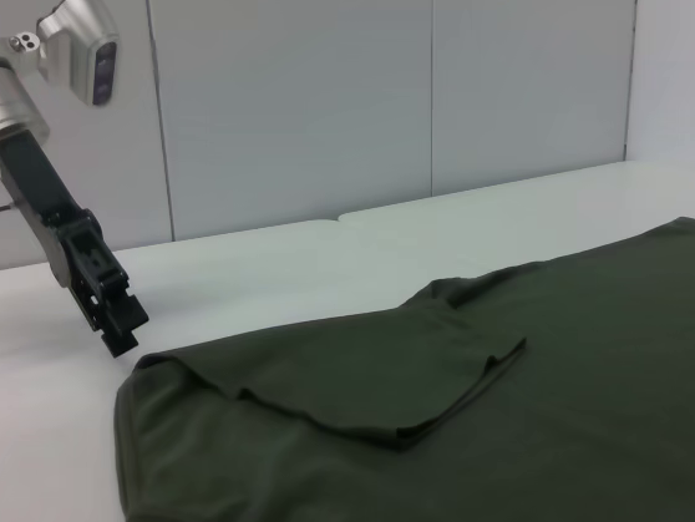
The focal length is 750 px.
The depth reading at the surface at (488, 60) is 107.6 centimetres.
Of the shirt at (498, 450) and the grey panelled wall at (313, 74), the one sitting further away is the grey panelled wall.
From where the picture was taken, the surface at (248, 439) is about 41.9 centimetres away.
